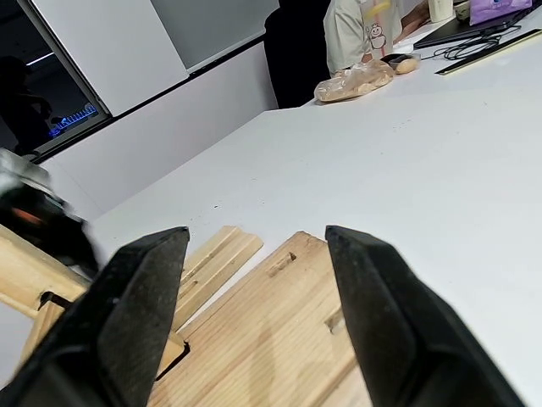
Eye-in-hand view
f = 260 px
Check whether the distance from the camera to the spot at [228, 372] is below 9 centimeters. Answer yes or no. no
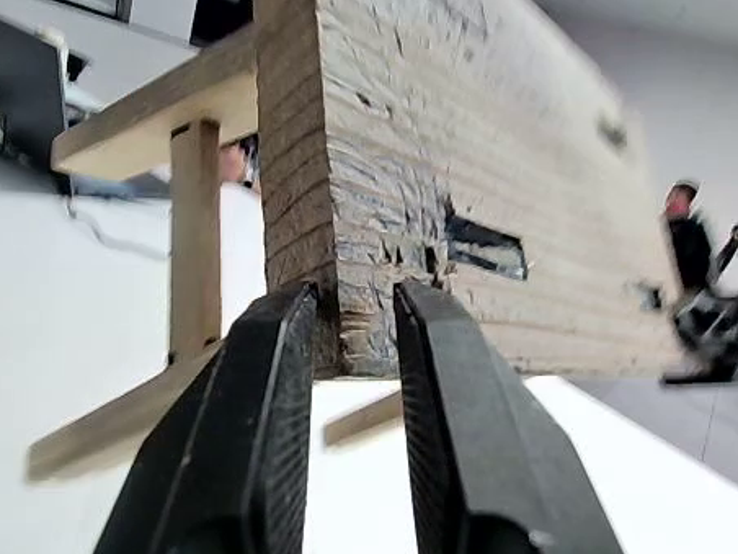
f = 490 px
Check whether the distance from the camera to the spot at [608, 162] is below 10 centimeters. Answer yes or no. no
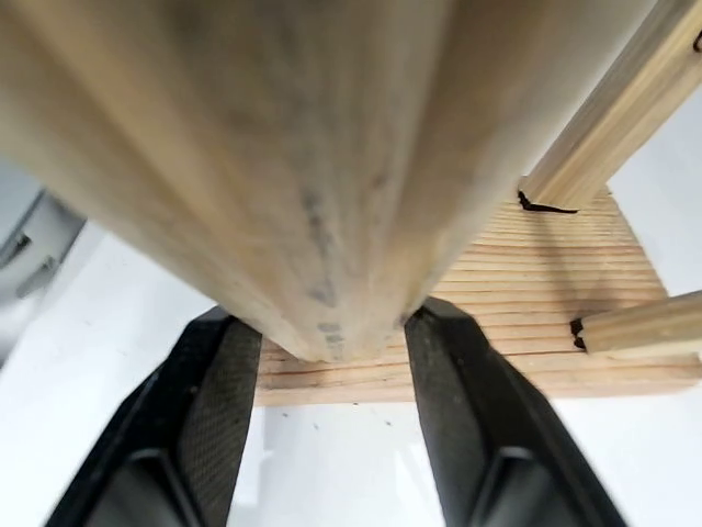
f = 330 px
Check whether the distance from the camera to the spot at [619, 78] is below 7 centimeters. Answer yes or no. no
